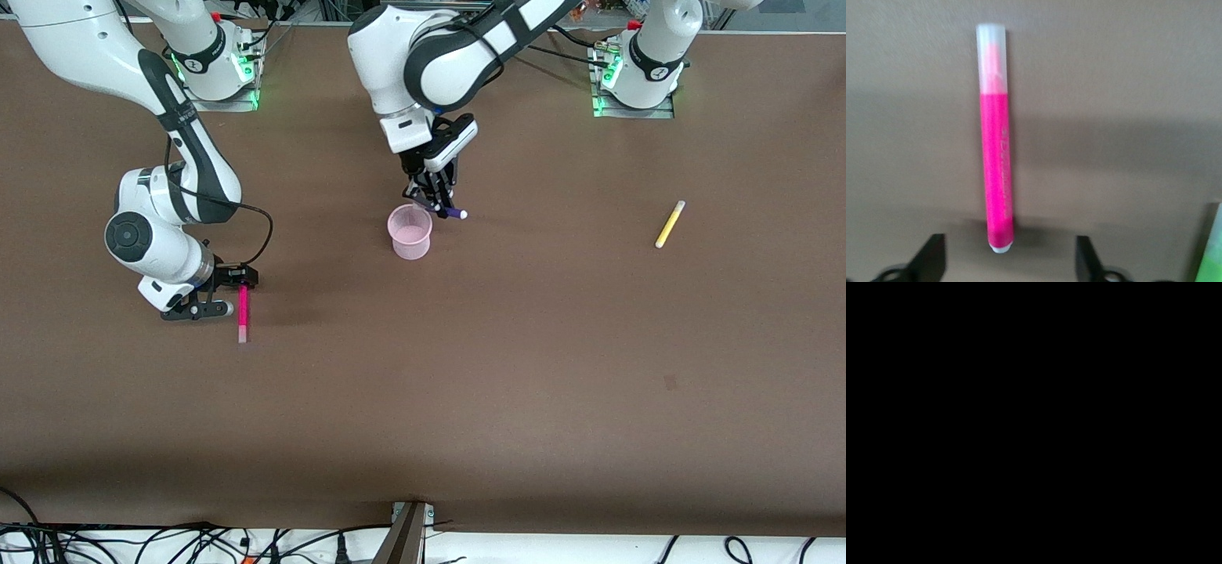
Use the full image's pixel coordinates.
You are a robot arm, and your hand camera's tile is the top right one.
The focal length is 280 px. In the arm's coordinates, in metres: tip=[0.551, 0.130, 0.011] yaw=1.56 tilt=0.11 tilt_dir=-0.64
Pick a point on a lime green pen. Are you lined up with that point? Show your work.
Lime green pen: at (1220, 271)
Going straight down, the gripper lands at: (1014, 238)
Gap right in the image ≈ 0.126 m
Gap up in the image ≈ -0.018 m
Image right, in the arm's axes = (cos(yaw), sin(yaw)) = (cos(1.56), sin(1.56)) = (0.011, 1.000)
Image up, in the arm's axes = (-sin(yaw), cos(yaw)) = (-1.000, 0.011)
Move = gap right * image right + gap up * image up = 0.126 * (0.011, 1.000) + (-0.018) * (-1.000, 0.011) = (0.019, 0.126) m
New position = tip + move = (0.551, 0.130) + (0.019, 0.126) = (0.570, 0.256) m
Length of the move = sqrt(0.019^2 + 0.126^2) = 0.127 m
Lined up (within 0.02 m)? 0.127 >= 0.02, so no
